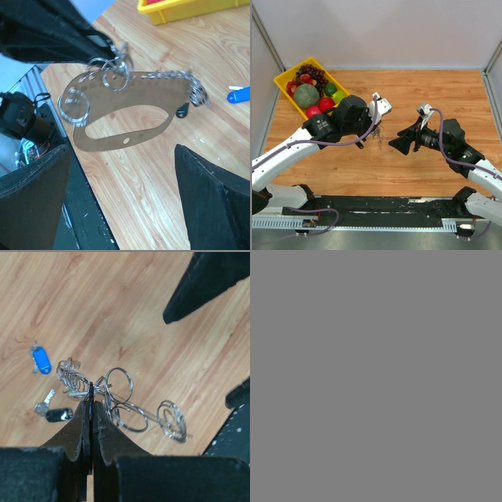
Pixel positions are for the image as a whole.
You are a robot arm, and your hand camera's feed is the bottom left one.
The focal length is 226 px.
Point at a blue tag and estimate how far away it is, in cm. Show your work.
Pixel: (40, 358)
Endpoints: (36, 348), (48, 373)
Apparent span = sqrt((48 - 36)^2 + (373 - 348)^2) = 28 px
True span: about 4.8 cm
Depth = focal length * true span / apparent span = 226 * 4.8 / 28 = 38.7 cm
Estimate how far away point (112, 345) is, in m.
0.38
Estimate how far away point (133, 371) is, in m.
0.38
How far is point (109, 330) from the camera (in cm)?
38.6
